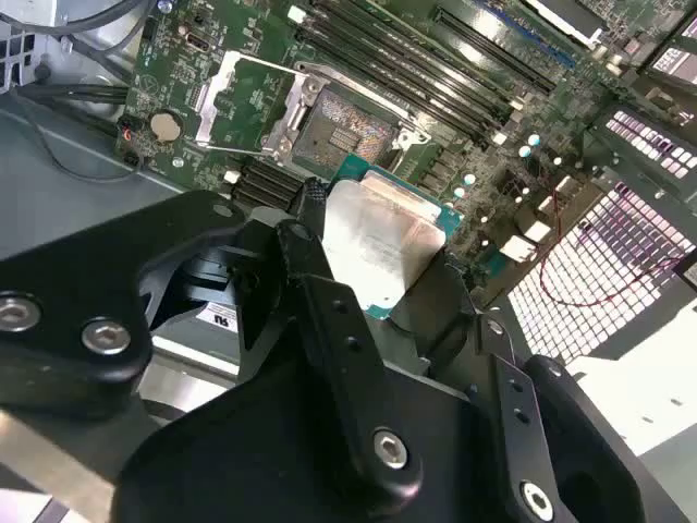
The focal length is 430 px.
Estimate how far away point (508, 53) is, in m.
0.267
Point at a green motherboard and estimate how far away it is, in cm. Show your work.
Location: (471, 98)
Opposite edges: (119, 143), (582, 143)
Size in pixels = 582 - 119 = 463 px
Real size ≈ 32.8 cm
Distance = focal length * real size / size in pixels = 430 * 32.8 / 463 = 30.5 cm
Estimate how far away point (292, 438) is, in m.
0.065
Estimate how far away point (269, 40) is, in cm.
26.8
